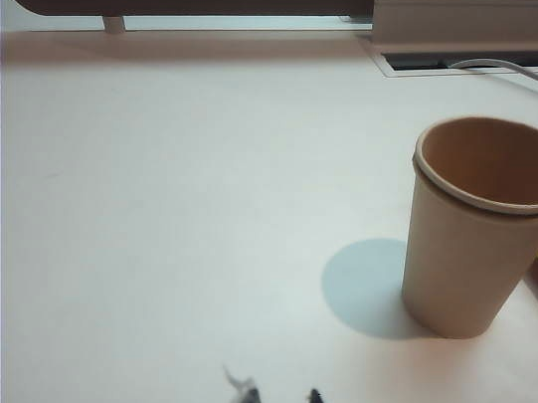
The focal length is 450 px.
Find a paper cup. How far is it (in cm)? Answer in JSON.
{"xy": [492, 225], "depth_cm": 18.0}
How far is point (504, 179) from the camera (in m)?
0.239
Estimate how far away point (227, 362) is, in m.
0.225
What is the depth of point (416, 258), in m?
0.227
